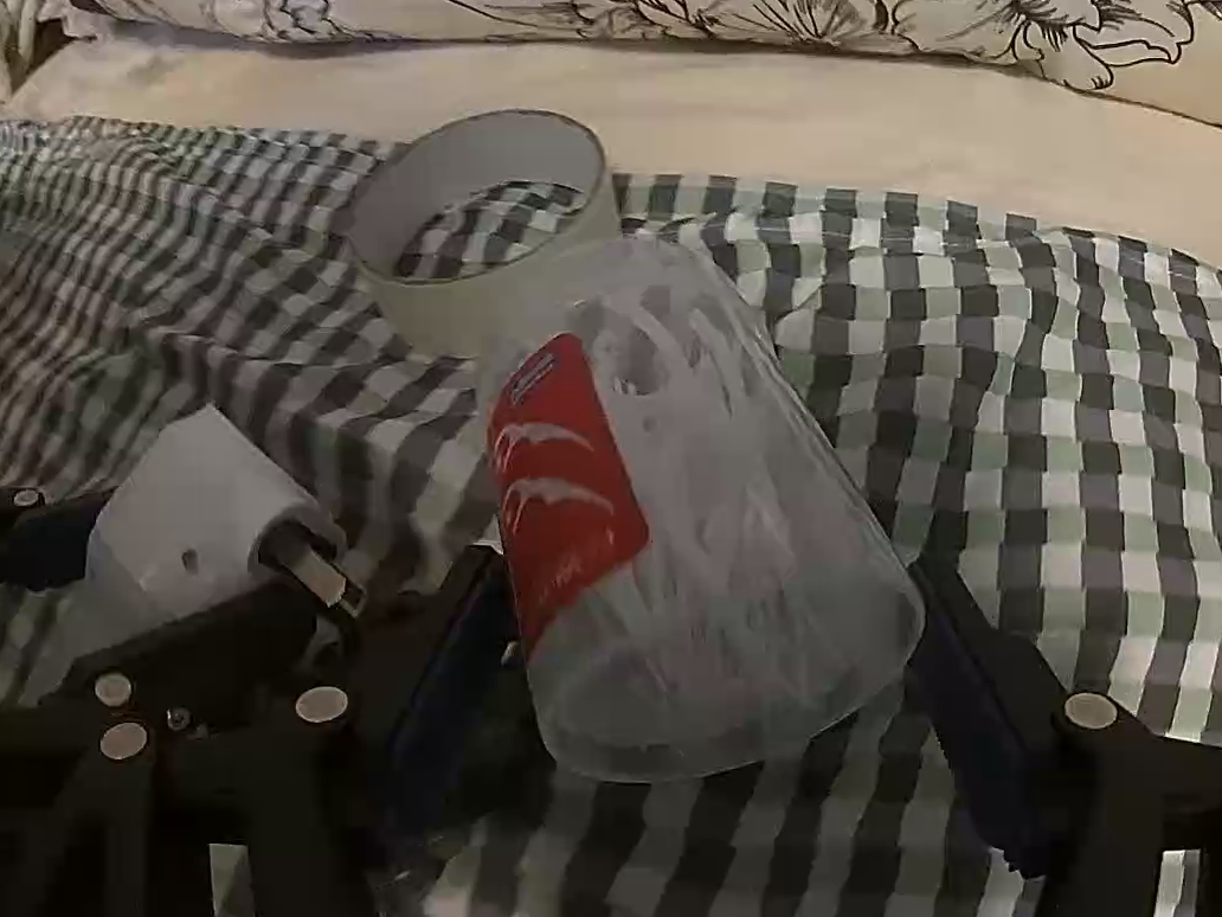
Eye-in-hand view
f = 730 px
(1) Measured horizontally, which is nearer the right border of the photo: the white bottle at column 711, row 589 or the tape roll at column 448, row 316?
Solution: The white bottle
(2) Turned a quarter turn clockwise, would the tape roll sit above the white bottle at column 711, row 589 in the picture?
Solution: Yes
